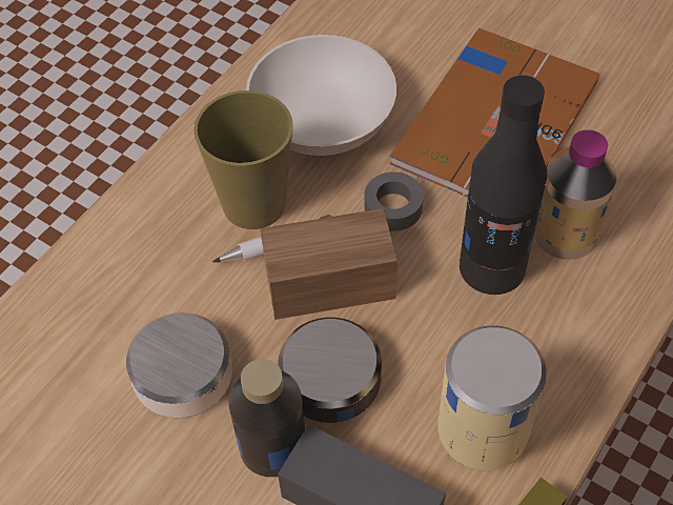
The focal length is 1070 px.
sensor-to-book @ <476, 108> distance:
105.9 cm.
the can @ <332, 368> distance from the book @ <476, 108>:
33.2 cm.
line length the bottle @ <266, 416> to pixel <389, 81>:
39.9 cm.
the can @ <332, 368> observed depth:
87.3 cm.
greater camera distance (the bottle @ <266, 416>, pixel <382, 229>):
Pixel <382, 229>.
